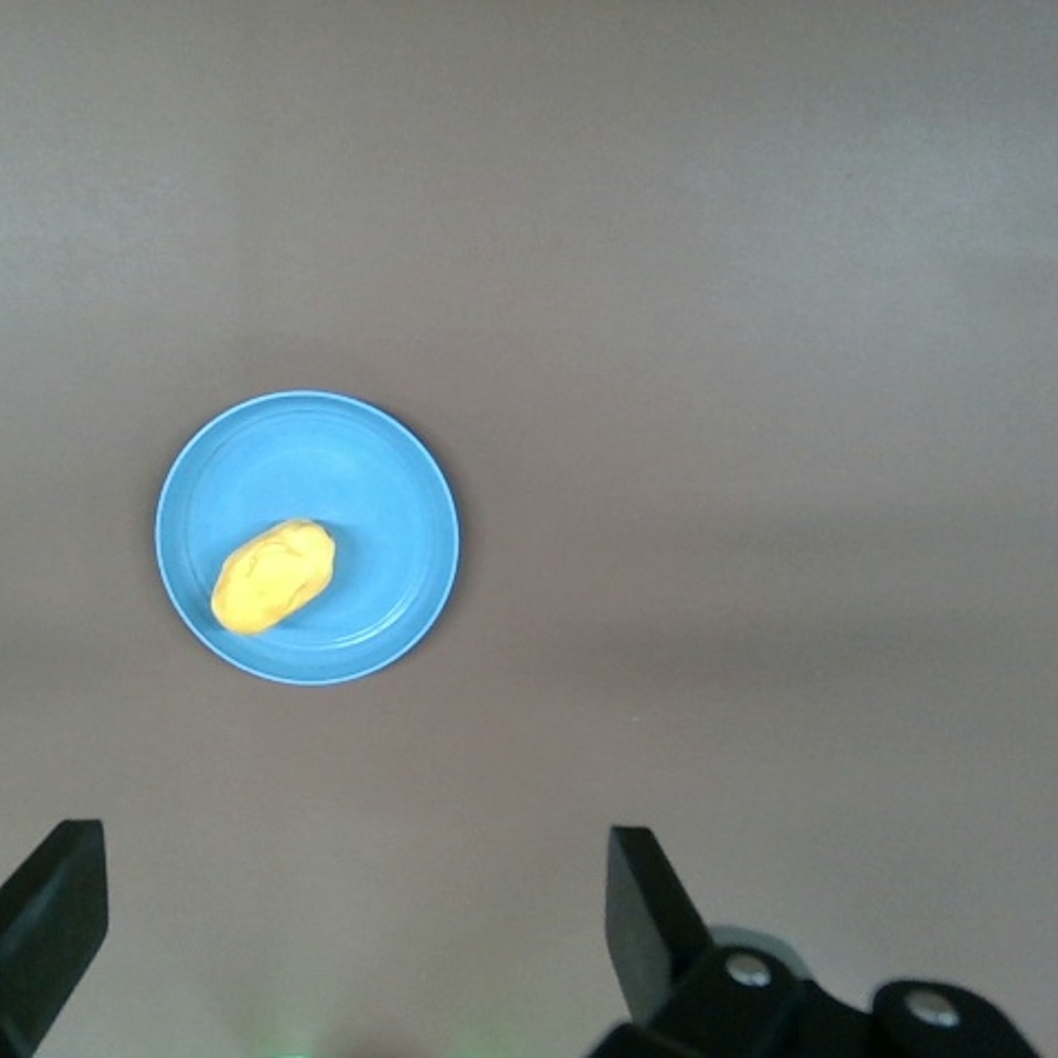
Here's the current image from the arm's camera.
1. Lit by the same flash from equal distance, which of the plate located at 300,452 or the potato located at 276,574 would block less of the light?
the potato
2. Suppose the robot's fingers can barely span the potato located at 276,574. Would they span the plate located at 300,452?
no
